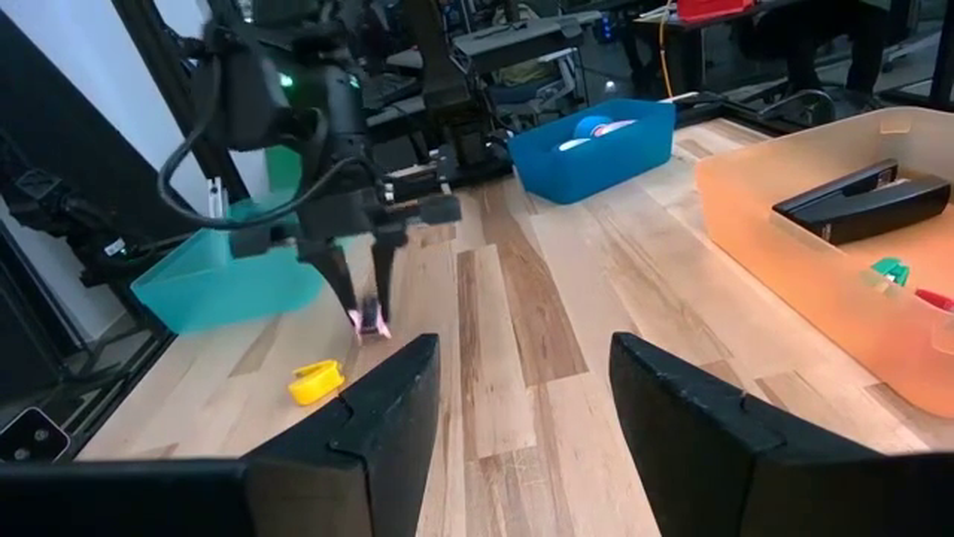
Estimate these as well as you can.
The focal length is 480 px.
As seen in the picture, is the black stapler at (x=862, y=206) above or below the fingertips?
Above
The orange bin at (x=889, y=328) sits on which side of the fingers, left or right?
Right
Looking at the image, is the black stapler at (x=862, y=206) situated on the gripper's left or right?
Right
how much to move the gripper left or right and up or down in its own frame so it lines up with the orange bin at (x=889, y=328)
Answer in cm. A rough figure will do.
Right by 19 centimetres, down by 6 centimetres
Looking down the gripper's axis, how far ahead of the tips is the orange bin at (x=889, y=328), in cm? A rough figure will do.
12 centimetres
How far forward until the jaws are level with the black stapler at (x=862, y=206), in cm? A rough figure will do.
26 centimetres
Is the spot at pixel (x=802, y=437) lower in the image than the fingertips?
Yes
